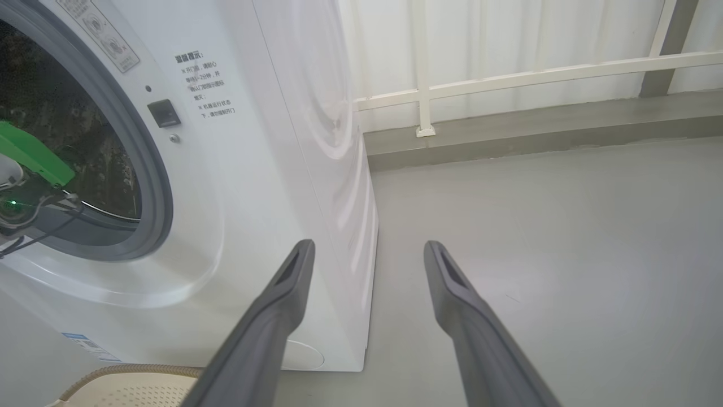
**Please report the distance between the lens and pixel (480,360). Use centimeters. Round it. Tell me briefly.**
I'd estimate 6 cm.

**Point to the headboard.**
No headboard in view, so I can't say.

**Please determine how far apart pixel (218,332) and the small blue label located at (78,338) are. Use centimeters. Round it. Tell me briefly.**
Roughly 34 cm in a straight line.

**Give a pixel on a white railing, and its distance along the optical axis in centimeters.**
(508,78), 97 cm

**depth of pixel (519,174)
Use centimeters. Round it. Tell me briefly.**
I'd estimate 88 cm.

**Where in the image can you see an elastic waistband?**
I can't spot any elastic waistband.

